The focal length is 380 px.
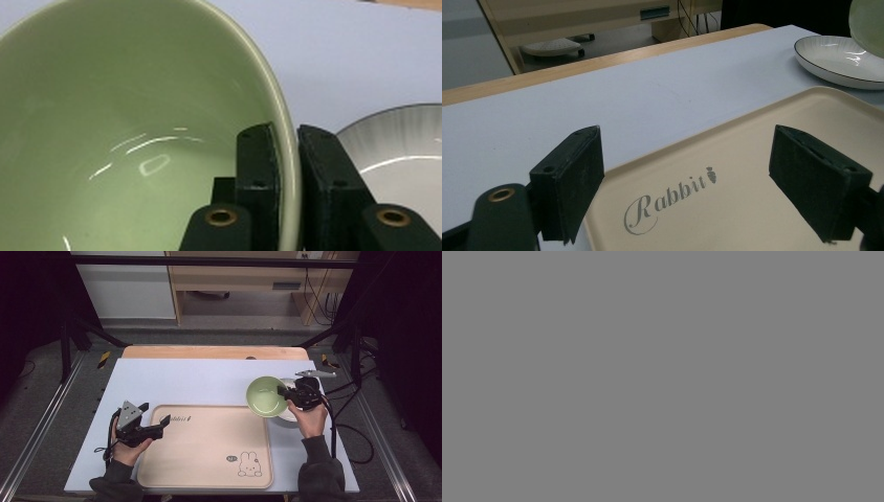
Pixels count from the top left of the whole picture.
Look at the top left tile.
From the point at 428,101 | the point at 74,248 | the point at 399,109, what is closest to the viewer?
the point at 74,248

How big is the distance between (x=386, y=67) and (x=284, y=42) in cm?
8.7

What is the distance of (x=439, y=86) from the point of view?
26.2 centimetres

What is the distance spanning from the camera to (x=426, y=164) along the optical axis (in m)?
0.22

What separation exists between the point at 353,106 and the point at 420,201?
8.3 cm

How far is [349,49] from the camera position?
303 mm

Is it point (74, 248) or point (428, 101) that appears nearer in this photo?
point (74, 248)

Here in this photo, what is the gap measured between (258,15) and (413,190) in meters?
0.21

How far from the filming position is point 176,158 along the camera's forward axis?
0.14 m

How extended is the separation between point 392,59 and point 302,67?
2.72 inches

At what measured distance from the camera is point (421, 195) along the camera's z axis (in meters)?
0.21

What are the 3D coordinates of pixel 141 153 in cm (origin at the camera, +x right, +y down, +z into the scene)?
(-2.9, 1.0, 14.4)

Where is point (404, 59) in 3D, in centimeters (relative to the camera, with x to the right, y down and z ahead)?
(14.2, -5.1, 28.4)

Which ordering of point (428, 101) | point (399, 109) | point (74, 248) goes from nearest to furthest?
point (74, 248), point (399, 109), point (428, 101)

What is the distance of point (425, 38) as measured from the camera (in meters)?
0.29

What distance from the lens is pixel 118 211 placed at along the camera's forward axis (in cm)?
13.9

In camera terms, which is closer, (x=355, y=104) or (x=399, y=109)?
(x=399, y=109)

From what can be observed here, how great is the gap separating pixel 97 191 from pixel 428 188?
0.605ft

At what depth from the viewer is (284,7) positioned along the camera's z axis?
350 mm

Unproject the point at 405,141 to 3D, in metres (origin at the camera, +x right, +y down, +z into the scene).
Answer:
(0.113, 0.010, 0.224)

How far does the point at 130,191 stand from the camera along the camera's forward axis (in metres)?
0.14

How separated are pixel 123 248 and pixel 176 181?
29 mm
